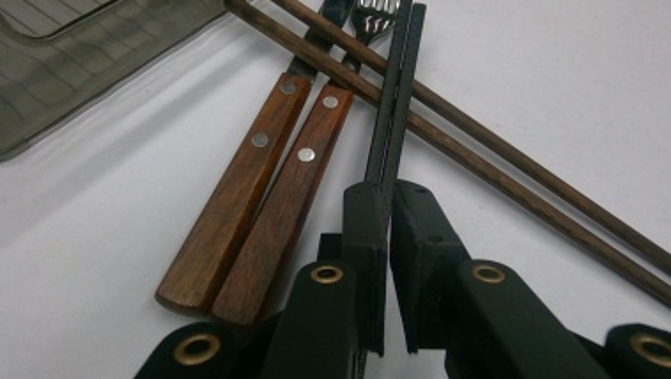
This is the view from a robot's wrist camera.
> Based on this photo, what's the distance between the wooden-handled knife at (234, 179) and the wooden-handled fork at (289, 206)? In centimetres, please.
about 2.1 cm
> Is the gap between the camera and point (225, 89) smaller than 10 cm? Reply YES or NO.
NO
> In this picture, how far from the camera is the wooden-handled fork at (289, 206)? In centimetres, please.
about 12.8 cm
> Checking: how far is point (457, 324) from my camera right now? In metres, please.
about 0.066 m
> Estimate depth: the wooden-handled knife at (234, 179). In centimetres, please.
about 13.2 cm
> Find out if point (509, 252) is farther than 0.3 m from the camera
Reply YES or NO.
NO
